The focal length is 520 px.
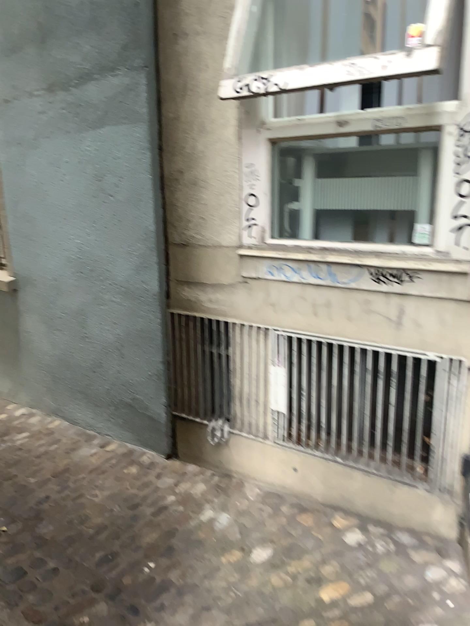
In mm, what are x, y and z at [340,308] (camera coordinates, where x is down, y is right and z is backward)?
(9, 462, -2264)

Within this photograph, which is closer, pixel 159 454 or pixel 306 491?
pixel 306 491

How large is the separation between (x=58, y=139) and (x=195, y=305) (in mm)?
1400

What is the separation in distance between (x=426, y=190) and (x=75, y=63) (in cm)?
203

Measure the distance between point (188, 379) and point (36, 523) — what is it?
104 centimetres

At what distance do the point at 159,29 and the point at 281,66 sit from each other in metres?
0.63

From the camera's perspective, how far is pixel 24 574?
7.28 ft

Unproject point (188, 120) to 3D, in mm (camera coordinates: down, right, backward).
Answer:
(-913, -223, -2549)

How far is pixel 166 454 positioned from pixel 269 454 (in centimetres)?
75

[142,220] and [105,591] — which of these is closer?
[105,591]

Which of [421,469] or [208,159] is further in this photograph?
[208,159]

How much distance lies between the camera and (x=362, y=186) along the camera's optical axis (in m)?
2.39

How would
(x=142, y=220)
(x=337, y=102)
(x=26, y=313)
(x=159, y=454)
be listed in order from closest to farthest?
(x=337, y=102) → (x=142, y=220) → (x=159, y=454) → (x=26, y=313)

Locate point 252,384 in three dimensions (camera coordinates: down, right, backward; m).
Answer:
(0.39, 0.09, -2.64)

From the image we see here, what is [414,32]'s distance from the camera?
2.26 meters

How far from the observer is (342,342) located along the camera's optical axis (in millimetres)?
2322

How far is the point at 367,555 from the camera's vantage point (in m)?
2.15

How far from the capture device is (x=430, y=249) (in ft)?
6.53

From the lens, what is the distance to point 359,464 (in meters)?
2.37

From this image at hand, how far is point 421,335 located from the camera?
2.07 metres

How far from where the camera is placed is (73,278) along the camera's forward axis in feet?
11.1

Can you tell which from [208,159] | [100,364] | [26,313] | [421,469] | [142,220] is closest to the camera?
[421,469]

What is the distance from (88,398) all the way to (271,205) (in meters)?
1.97
